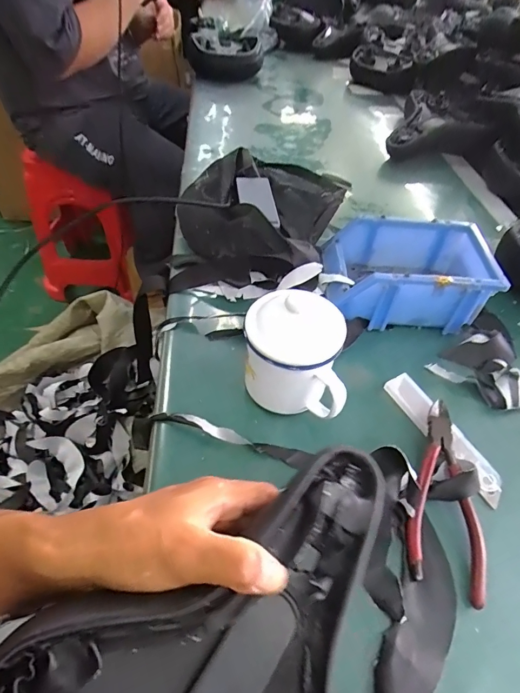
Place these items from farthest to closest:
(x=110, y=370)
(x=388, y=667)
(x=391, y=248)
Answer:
1. (x=110, y=370)
2. (x=391, y=248)
3. (x=388, y=667)

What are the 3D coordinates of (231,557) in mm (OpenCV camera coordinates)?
(-13, 94, 183)

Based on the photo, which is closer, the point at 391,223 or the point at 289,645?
the point at 289,645

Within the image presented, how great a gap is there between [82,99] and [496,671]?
1.385 meters

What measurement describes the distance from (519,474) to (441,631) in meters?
0.159

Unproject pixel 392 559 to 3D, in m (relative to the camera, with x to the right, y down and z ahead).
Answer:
(0.098, 0.159, 0.306)

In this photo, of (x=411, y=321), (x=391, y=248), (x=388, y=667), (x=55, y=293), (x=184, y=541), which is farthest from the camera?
(x=55, y=293)

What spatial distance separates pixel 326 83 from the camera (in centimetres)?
123.5

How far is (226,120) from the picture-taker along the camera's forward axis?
98.8cm

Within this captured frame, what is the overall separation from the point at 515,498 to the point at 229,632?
0.278m

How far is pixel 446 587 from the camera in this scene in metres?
0.300

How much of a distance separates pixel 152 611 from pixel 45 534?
72mm

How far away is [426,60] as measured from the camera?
3.429ft

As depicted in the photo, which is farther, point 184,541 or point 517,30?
point 517,30

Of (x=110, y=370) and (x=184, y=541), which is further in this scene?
(x=110, y=370)

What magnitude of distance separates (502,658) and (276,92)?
1.157 m

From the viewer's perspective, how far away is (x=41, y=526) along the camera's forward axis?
218 mm

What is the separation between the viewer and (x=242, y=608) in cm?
19.8

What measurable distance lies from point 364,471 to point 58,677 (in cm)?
17.5

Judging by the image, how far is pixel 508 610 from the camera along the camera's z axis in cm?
29.1

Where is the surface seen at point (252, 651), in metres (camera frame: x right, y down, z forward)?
(-0.003, 0.143, 0.193)

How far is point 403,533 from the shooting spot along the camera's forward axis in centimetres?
32.0

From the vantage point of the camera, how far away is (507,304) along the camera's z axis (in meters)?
0.523
